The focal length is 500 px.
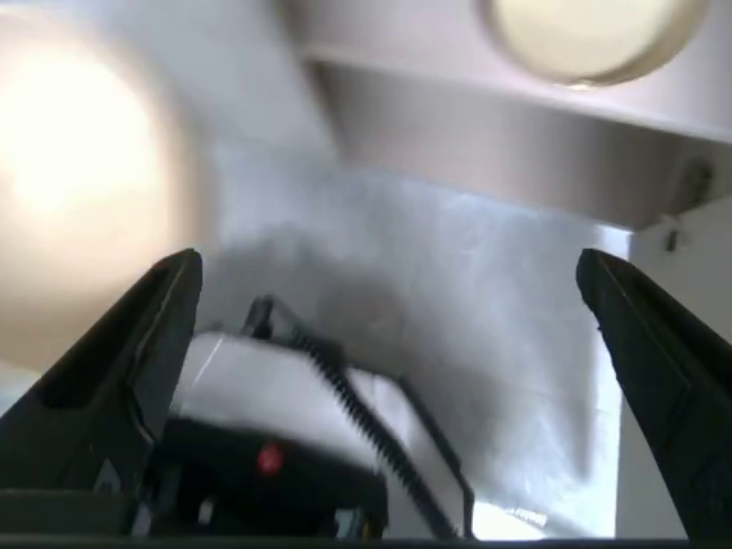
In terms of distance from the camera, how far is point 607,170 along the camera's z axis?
65.1 cm

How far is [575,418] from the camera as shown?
74.1cm

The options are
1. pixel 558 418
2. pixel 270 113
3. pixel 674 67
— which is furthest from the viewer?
pixel 558 418

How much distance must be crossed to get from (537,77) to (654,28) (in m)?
0.092

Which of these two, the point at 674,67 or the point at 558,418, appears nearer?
the point at 674,67

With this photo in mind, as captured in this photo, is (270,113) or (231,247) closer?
(270,113)

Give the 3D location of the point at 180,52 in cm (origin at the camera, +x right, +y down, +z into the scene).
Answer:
(-15.8, -18.9, 42.3)

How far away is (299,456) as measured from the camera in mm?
551

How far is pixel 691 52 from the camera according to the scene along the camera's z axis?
37.2cm

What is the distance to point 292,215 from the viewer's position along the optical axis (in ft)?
2.666

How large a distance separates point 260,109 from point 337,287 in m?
0.349

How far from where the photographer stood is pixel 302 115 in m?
0.487

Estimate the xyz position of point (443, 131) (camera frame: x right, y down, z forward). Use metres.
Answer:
(0.103, -0.192, 0.679)

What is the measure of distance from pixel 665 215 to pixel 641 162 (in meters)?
0.108

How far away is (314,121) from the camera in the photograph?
500mm

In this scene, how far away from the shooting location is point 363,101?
691 millimetres

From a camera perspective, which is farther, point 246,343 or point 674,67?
point 246,343

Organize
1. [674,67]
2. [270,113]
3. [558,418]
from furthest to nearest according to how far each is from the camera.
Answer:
1. [558,418]
2. [270,113]
3. [674,67]

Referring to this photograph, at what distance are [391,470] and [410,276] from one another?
332 mm

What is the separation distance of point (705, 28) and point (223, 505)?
661mm

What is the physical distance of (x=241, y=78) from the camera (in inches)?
17.32

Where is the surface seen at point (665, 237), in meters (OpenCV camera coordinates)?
(0.334, -0.042, 0.564)

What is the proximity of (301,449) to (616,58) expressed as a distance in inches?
18.58
